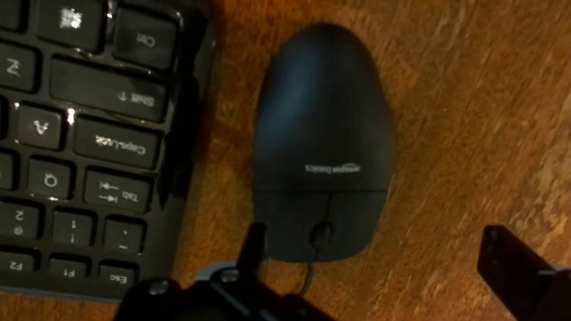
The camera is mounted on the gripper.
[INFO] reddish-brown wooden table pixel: column 489, row 124
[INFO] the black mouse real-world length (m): 0.105
